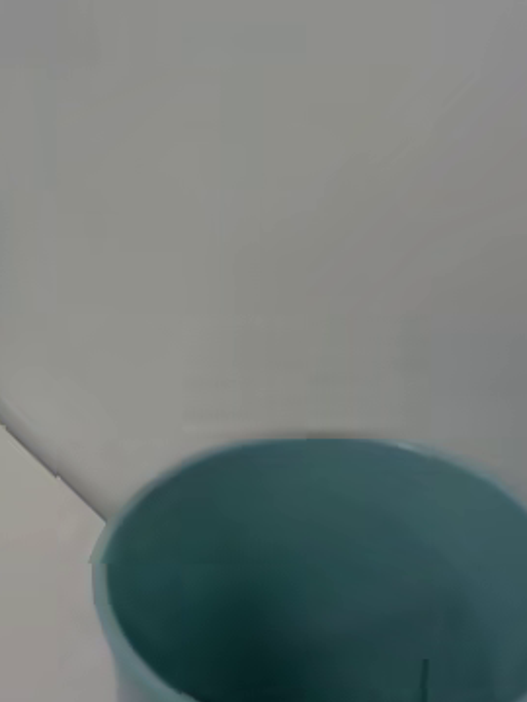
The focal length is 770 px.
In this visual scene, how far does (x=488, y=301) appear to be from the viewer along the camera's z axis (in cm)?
30.7

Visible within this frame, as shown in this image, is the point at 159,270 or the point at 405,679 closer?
the point at 405,679

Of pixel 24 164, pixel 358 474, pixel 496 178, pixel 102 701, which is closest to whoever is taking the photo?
pixel 496 178

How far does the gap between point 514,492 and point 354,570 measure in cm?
7.9

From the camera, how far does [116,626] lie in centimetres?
23.5

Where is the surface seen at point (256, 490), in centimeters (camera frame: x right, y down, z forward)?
(-0.3, 6.0, 33.5)

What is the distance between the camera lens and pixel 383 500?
0.334 metres

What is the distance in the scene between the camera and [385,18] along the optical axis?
311 millimetres

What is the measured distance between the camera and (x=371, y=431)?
14.81 inches

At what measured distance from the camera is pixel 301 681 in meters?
0.364

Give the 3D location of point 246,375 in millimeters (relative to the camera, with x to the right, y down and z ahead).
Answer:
(-9, 14, 445)

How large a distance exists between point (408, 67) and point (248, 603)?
0.241m

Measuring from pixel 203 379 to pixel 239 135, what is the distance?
6.12 inches

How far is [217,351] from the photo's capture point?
1.518 ft

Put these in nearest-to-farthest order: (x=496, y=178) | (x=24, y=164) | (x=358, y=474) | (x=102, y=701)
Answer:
(x=496, y=178), (x=358, y=474), (x=102, y=701), (x=24, y=164)

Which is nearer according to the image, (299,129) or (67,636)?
(299,129)

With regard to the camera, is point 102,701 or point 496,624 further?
point 102,701

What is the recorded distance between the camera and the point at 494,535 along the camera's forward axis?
0.304 metres

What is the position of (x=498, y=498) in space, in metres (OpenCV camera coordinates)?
(0.093, 0.058, 0.306)

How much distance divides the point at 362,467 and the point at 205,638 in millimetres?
101

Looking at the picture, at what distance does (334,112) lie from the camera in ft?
1.133

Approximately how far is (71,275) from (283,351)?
246mm

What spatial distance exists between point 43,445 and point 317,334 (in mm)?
415
